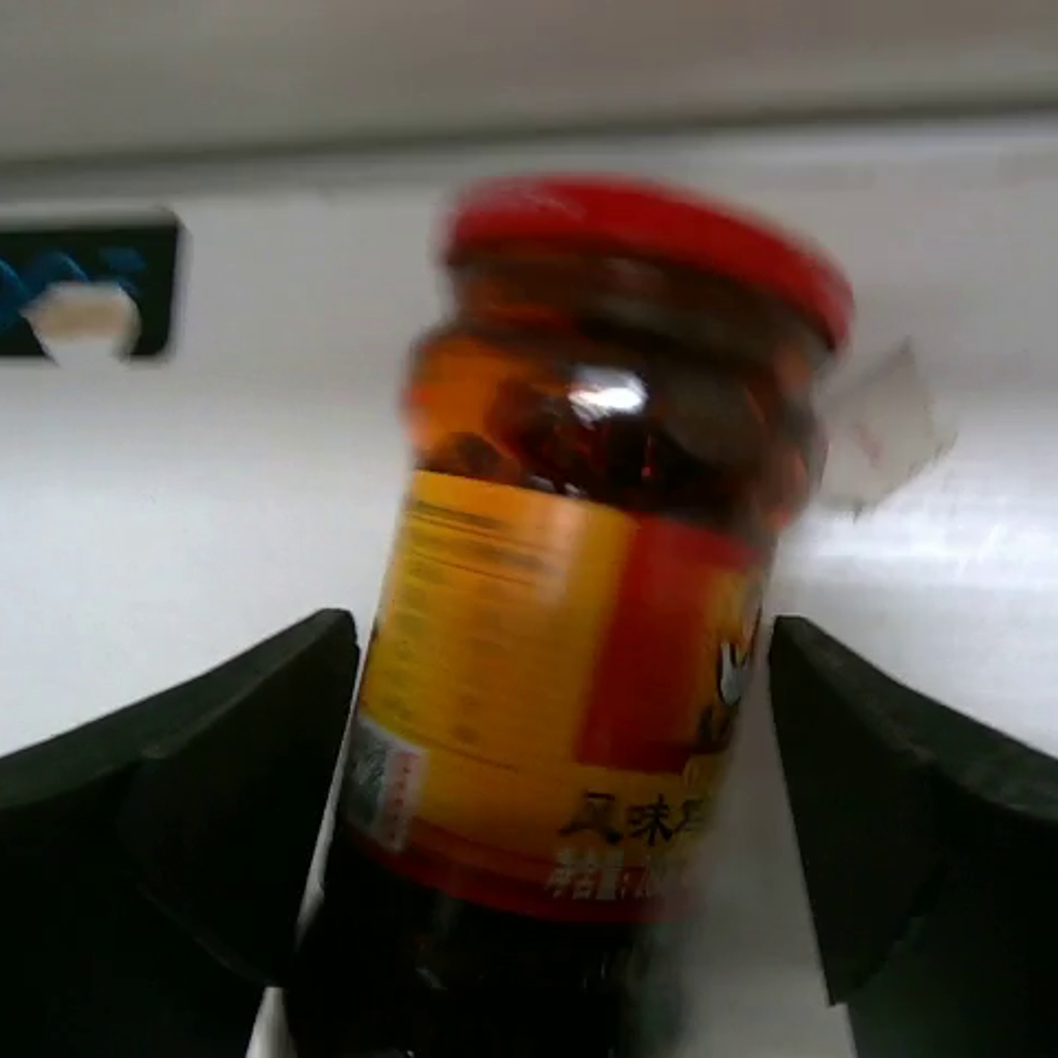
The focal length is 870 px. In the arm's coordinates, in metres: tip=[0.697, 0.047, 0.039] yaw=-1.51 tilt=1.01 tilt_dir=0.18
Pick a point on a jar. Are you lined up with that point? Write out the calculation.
Jar: at (618, 441)
Going straight down, the gripper lands at: (558, 634)
Offset right in the picture ≈ 0.017 m
Offset up in the picture ≈ 0.023 m
Picture right, in the arm's axes = (cos(yaw), sin(yaw)) = (cos(-1.51), sin(-1.51)) = (0.061, -0.998)
Picture up, in the arm's axes = (-sin(yaw), cos(yaw)) = (0.998, 0.061)
Move = offset right × picture right + offset up × picture up = 0.017 × (0.061, -0.998) + 0.023 × (0.998, 0.061) = (0.024, -0.016) m
Target = tip + move = (0.697, 0.047) + (0.024, -0.016) = (0.721, 0.031) m
Length of the move = √(0.024² + (-0.016)²) = 0.029 m
Lined up (within 0.02 m)? 0.029 ≥ 0.02, so no
